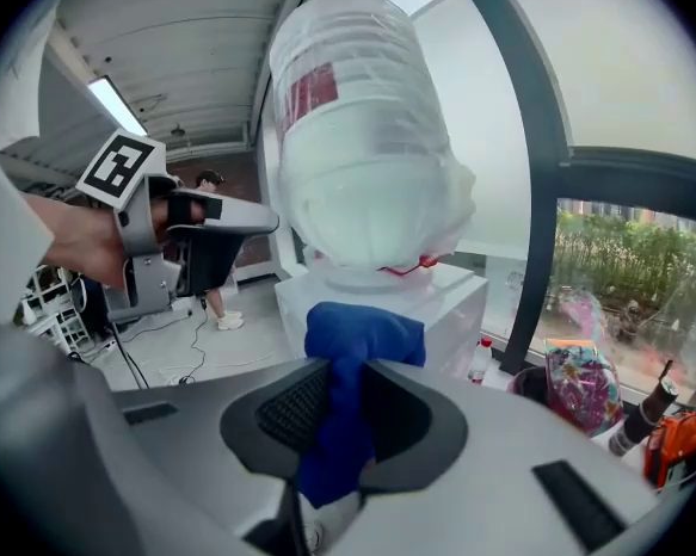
Query: For this image, is the camera closer to the point at x=364, y=297 or not, when compared with the small red-capped bottle at pixel x=482, y=358? Answer in JSON.
Result: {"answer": true}
Query: ok so the point at x=401, y=122 and the point at x=256, y=366, which one is further away from the camera in this shot
Answer in JSON.
Result: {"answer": "point at x=256, y=366"}
Query: Can you measure the point at x=364, y=297 to the small red-capped bottle at pixel x=482, y=358, in millimetres? Answer in JSON.
Result: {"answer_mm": 482}
Query: I need to know which of the point at x=216, y=142 and the point at x=328, y=401 is farther from the camera. Answer in JSON.
Result: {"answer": "point at x=216, y=142"}
